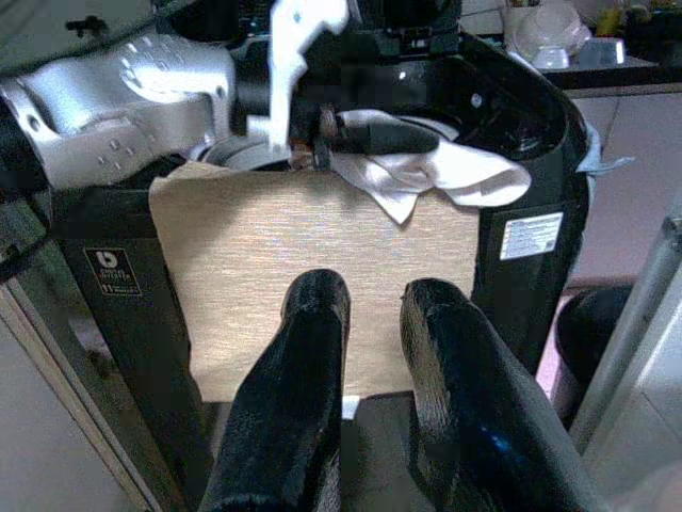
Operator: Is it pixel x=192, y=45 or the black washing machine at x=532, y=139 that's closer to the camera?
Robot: pixel x=192, y=45
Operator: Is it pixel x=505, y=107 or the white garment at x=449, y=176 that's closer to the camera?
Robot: white garment at x=449, y=176
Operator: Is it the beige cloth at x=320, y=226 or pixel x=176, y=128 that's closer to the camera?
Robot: pixel x=176, y=128
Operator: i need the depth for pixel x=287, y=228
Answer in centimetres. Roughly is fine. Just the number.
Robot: 41
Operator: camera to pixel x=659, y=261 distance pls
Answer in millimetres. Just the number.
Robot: 412
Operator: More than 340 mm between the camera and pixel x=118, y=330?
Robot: Yes.
